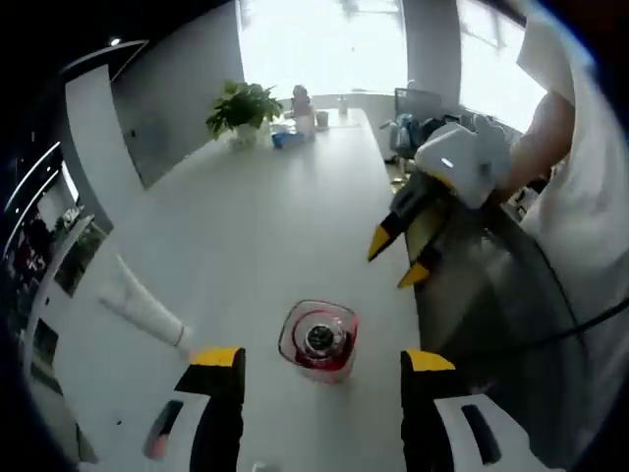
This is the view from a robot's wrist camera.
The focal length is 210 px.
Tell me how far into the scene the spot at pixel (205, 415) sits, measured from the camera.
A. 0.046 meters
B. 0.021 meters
A
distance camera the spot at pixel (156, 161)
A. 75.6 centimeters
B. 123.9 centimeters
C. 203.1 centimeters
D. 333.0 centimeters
C
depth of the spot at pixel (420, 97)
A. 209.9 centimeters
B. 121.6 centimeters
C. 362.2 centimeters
B
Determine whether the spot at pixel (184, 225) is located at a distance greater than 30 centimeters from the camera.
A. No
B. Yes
B
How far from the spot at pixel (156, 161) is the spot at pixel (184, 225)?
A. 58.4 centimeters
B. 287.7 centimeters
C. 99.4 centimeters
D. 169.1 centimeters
B
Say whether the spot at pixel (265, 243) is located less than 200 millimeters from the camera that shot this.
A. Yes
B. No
B
